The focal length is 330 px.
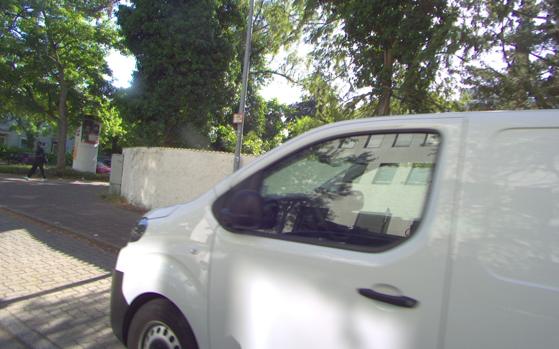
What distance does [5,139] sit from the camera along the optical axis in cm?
4313

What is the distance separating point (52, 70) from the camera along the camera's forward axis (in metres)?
17.4

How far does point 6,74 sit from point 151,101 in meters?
9.62

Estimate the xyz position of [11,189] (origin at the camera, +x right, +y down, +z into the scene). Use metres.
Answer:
(-8.88, 0.48, 10.72)

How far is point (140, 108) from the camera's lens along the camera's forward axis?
34.0ft

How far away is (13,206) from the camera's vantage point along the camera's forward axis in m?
7.68

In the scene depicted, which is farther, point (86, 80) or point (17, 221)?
point (86, 80)

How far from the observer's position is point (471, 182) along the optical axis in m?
1.16

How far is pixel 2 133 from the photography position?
4272 cm

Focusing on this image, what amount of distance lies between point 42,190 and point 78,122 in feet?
24.5

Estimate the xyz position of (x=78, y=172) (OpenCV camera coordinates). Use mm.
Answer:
(-10878, -113, 17583)

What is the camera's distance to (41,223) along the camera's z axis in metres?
6.52

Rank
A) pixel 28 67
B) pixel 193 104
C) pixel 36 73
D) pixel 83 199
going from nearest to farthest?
pixel 83 199 < pixel 193 104 < pixel 36 73 < pixel 28 67

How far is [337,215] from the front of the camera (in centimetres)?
171

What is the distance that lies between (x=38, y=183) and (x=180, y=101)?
726 cm

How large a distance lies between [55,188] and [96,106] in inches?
299

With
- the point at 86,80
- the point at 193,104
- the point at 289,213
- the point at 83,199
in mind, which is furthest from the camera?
the point at 86,80

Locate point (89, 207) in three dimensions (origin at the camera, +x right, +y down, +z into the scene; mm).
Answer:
(-5059, 853, 8668)

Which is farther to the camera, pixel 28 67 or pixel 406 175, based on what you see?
pixel 28 67

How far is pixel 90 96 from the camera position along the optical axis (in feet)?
72.1

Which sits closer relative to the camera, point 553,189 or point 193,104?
point 553,189

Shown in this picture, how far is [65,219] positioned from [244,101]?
4587mm

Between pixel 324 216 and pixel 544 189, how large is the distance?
3.16 feet
